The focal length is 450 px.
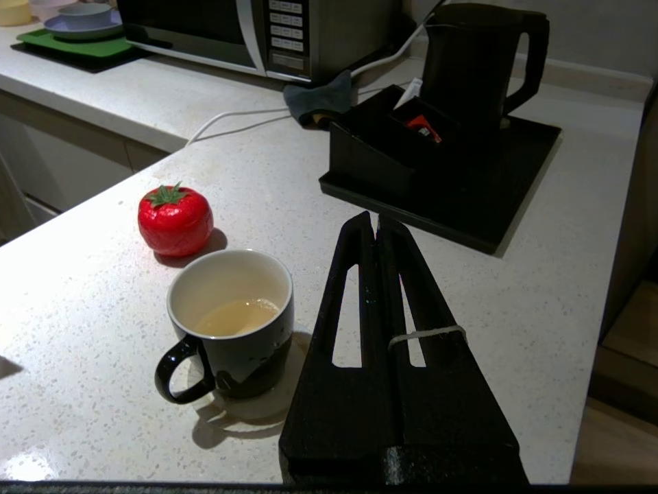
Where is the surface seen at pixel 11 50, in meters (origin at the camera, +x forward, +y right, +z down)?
(1.012, -0.713, -0.442)

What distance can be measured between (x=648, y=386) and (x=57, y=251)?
135.5 centimetres

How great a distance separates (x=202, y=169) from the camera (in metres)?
0.635

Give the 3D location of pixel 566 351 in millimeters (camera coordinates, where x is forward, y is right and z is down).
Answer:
(402, 218, 96)

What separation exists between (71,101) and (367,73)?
1.859 feet

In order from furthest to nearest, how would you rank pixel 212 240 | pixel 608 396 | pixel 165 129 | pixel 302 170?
pixel 608 396
pixel 165 129
pixel 302 170
pixel 212 240

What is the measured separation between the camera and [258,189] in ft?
1.969

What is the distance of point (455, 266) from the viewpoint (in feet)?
1.601

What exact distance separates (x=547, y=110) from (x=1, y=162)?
1.368 metres

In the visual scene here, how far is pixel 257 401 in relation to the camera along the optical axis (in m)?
0.362

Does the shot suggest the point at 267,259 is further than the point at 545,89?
No

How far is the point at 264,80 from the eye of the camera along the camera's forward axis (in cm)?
88.6

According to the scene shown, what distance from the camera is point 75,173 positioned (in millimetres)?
1027

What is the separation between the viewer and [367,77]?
0.907m

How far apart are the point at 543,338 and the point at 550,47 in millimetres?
728

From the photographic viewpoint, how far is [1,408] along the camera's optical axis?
35.5cm

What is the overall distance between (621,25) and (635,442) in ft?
3.358

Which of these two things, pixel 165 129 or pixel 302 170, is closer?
pixel 302 170

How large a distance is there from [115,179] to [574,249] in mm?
866

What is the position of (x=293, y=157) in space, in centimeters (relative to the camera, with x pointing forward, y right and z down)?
(66.3, -5.3, -13.2)

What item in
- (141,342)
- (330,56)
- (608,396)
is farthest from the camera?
(608,396)

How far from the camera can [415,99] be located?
630mm

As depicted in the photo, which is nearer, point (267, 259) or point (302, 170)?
point (267, 259)
